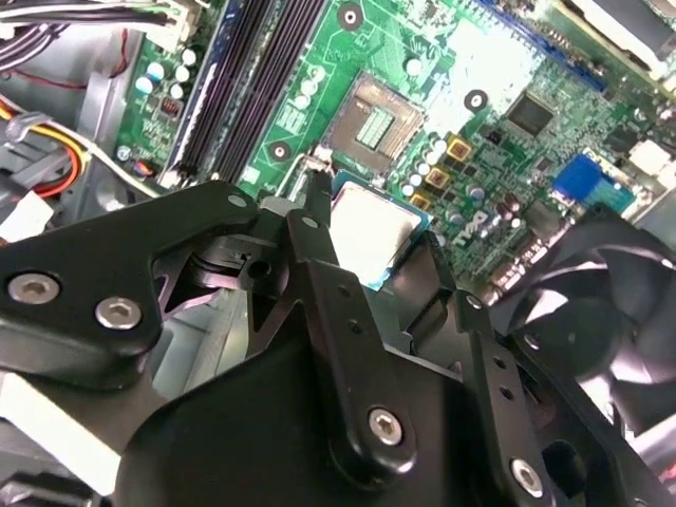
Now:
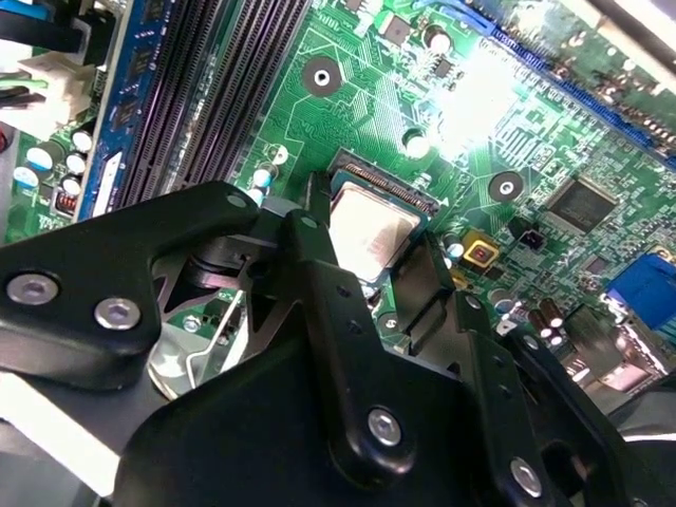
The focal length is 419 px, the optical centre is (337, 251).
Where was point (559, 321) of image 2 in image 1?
[517, 206]
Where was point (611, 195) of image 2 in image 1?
[550, 108]
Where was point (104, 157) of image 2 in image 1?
[209, 64]
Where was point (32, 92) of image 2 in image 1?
[168, 17]
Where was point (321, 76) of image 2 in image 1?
[350, 16]
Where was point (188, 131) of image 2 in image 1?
[257, 55]
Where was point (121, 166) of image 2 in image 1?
[213, 76]
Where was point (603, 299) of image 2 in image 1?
[551, 193]
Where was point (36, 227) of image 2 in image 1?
[140, 130]
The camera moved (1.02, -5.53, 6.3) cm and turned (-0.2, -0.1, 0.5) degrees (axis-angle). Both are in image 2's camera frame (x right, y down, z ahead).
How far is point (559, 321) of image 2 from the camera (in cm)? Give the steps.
Same point in image 1: (517, 206)
Lens distortion: small
Without the rotation = (517, 206) rotated by (0.2, 0.1, -0.5) degrees = (518, 203)
Shift in y = 203 - 321 = -118 px
Pixels from centre = 203 - 251 = -48 px
Depth = (focal length * move down - pixels from centre * move ahead) / shift = (419 * (-5.53) - (-48) * 6.3) / (-118) = (-2317.07 - (-302.4)) / (-118) = -2014.67 / (-118) = 17.1 cm
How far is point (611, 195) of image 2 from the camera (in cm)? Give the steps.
Same point in image 1: (550, 108)
Lens distortion: small
Without the rotation = (550, 108) rotated by (0.2, 0.1, -0.5) degrees = (550, 104)
Shift in y = 104 - 195 = -91 px
Pixels from centre = 104 - 251 = -147 px
Depth = (focal length * move down - pixels from centre * move ahead) / shift = (419 * (-5.53) - (-147) * 6.3) / (-91) = (-2317.07 - (-926.1)) / (-91) = -1390.97 / (-91) = 15.3 cm
